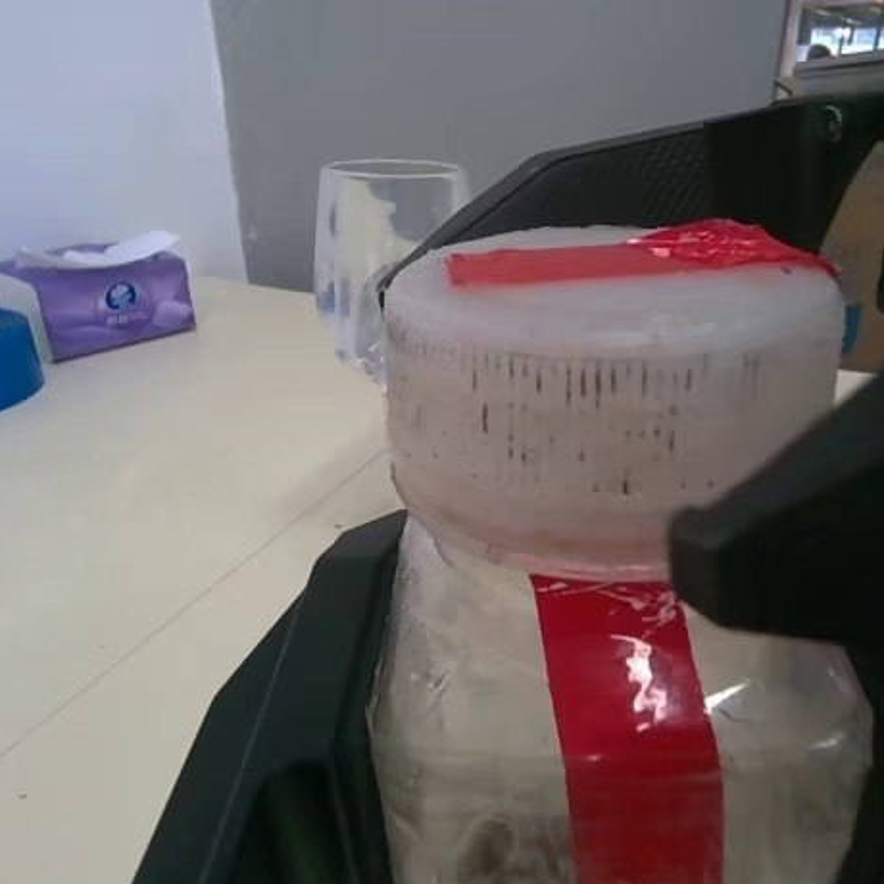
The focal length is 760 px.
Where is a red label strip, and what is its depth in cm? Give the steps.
Pixel: (631, 740)
Opposite edges: (563, 758), (713, 735)
Apparent span = √((713 − 563)² + (758 − 735)²) = 152 px
Real span ≈ 1.2 cm
Distance from the camera = focal length × real span / apparent span = 760 × 1.2 / 152 = 6.0 cm
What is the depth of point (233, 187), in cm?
81.3
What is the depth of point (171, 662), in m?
0.291
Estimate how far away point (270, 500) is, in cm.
40.0
